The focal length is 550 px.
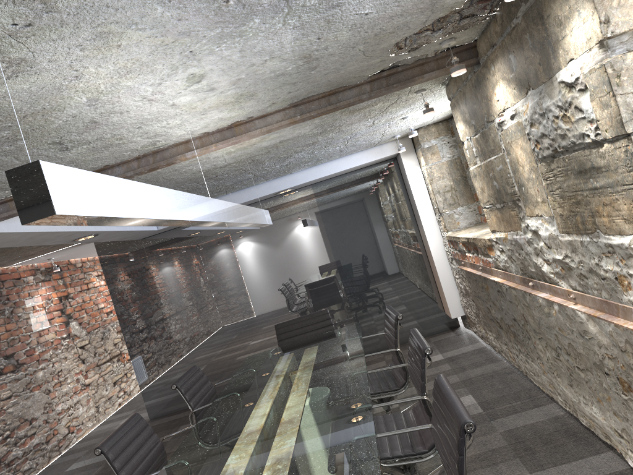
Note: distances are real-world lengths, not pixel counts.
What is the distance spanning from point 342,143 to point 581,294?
284cm

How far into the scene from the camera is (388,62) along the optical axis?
8.91 ft

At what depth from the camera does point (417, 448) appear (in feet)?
7.78

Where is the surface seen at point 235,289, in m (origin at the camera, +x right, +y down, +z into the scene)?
(-0.92, 0.59, 6.24)

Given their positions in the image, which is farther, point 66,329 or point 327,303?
point 327,303

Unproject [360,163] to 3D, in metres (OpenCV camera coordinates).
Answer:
(0.46, -0.77, 5.73)

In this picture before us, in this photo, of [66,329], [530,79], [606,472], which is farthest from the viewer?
[66,329]

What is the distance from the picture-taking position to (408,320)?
6116 mm

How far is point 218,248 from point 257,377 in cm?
302

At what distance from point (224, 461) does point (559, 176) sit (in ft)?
5.89

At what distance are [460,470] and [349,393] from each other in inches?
41.3

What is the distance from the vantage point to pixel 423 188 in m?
5.70

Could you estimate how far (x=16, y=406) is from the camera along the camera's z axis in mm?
4215

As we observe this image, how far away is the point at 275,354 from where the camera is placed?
4.00m

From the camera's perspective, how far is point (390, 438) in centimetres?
254

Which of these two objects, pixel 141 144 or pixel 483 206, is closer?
pixel 141 144

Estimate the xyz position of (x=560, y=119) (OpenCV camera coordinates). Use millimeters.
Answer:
(937, -451, 2101)

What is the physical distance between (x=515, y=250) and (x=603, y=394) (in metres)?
0.94

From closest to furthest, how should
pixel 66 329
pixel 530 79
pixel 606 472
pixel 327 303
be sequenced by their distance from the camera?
pixel 530 79
pixel 606 472
pixel 66 329
pixel 327 303

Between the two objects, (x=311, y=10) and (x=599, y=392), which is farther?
(x=599, y=392)

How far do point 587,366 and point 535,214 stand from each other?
0.78 m

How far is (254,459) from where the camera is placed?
6.70 ft

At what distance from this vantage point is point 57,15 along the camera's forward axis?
1362mm
